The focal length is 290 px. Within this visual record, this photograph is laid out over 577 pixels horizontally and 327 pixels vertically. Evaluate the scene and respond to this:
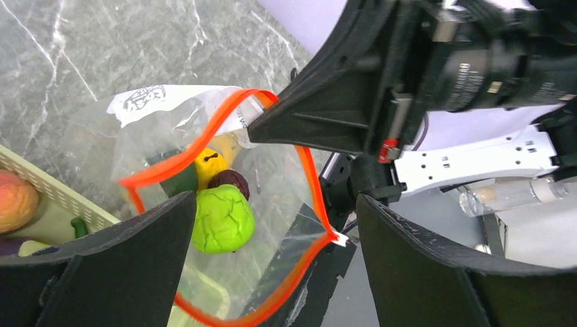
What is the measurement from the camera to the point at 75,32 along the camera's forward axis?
0.413 metres

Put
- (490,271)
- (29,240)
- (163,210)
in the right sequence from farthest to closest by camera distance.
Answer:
(29,240)
(163,210)
(490,271)

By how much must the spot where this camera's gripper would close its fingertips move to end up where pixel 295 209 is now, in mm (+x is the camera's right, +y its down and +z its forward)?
(19, 57, 350)

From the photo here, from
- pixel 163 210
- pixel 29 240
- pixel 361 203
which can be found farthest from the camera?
pixel 29 240

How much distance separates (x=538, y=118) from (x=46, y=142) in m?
0.639

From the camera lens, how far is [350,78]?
16.9cm

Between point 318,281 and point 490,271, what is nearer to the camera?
point 490,271

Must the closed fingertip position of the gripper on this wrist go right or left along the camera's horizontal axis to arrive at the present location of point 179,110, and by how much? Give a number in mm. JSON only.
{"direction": "left", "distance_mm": 53}

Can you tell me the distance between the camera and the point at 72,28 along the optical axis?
41.4cm

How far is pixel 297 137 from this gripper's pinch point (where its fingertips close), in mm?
63

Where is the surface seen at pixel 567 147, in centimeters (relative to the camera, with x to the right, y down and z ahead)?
(35.5, -2.3, 36.8)

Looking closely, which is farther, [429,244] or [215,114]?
[215,114]

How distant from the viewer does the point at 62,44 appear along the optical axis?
15.73 inches

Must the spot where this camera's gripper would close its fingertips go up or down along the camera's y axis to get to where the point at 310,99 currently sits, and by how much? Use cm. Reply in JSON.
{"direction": "up", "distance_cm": 5.8}

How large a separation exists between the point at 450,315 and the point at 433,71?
116 mm

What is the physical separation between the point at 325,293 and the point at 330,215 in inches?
5.02

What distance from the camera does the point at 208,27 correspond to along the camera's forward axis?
0.538m

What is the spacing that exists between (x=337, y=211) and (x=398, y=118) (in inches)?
14.60

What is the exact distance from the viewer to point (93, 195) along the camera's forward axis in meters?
0.359

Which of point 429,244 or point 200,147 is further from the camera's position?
point 200,147

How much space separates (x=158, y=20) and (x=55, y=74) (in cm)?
18.7

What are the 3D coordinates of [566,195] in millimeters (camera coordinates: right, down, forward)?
(575, 61, 599)

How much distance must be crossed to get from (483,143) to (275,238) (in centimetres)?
32.8

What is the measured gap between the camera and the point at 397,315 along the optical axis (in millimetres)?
93

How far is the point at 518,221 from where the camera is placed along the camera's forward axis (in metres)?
0.901

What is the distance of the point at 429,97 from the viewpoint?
0.505ft

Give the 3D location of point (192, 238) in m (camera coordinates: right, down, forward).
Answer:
(-0.090, 0.069, 0.277)
